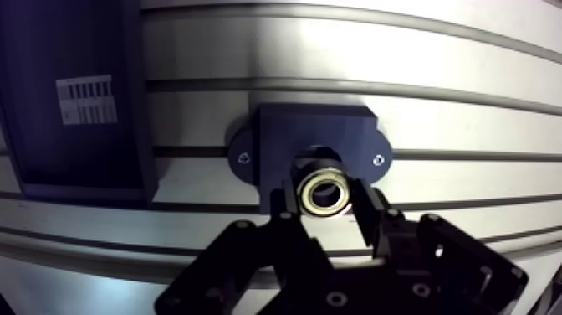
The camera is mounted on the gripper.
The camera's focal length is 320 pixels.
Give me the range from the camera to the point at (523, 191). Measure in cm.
25.2

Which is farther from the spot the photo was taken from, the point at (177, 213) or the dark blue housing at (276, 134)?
point at (177, 213)

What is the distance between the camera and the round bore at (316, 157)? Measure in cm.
18.9

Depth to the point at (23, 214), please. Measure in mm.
261

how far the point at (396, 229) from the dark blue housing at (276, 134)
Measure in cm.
10.2

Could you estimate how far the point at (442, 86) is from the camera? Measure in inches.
8.2

